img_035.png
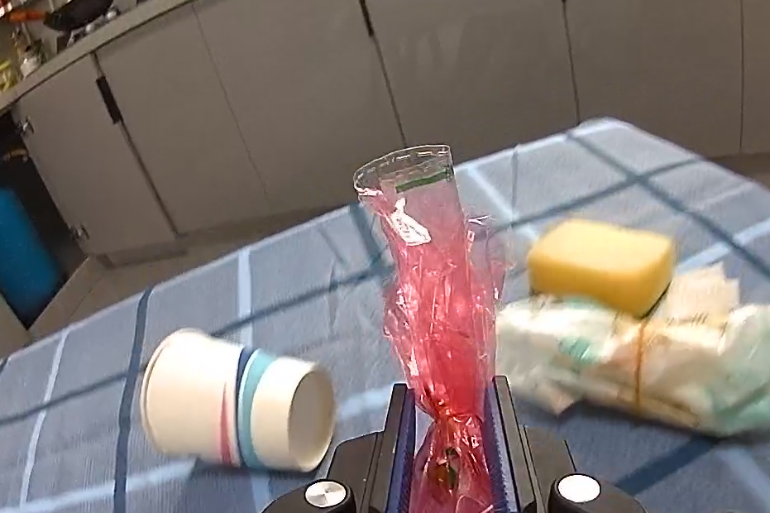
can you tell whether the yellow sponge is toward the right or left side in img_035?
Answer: right
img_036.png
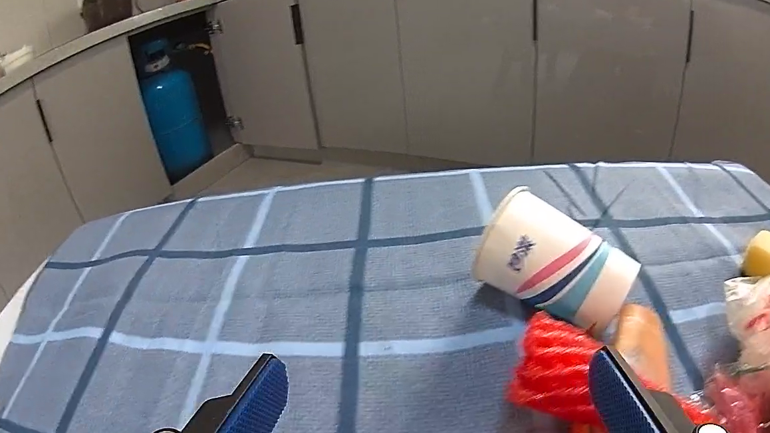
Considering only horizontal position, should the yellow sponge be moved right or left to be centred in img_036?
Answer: left
